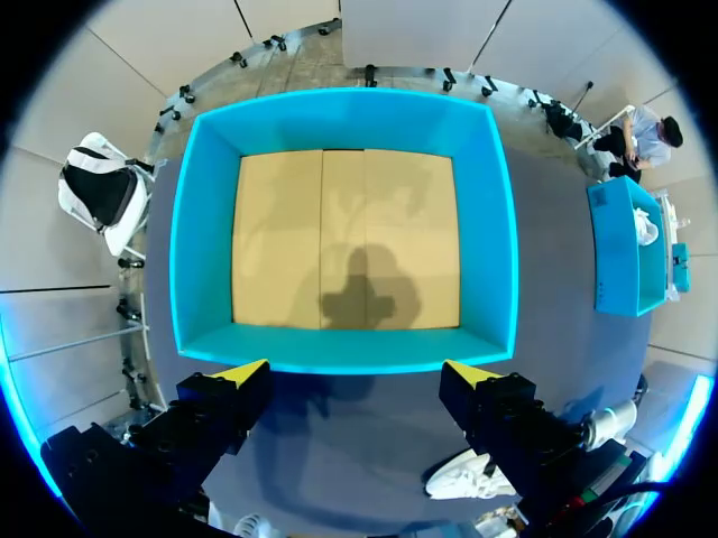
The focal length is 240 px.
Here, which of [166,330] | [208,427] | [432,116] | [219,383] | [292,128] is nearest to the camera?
[208,427]

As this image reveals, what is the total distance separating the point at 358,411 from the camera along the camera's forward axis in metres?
0.35

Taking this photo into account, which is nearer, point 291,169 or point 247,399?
point 247,399

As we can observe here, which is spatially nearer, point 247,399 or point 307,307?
point 247,399

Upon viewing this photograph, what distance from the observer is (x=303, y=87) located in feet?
3.55

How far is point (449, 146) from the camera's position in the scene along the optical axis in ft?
1.01

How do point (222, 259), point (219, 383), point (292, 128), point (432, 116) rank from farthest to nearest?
1. point (222, 259)
2. point (292, 128)
3. point (432, 116)
4. point (219, 383)

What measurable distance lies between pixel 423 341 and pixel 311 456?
0.32 m

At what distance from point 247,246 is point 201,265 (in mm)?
92

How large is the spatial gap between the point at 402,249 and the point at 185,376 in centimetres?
46.6

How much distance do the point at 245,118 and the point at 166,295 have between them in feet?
1.13

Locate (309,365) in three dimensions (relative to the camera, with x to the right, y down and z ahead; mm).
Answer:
(-45, 86, 207)

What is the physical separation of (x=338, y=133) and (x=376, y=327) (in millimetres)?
287

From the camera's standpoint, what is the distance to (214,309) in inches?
11.32

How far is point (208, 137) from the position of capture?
0.23 metres

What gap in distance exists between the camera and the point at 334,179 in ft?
1.11

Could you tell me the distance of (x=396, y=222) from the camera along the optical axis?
1.117 ft

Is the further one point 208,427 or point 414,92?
point 414,92

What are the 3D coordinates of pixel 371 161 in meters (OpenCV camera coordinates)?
(0.022, -0.174, 0.339)

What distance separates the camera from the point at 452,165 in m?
0.34

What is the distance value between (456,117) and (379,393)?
41.6 cm

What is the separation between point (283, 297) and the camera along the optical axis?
0.34 meters

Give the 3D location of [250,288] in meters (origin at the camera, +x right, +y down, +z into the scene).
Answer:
(-0.164, 0.022, 0.339)
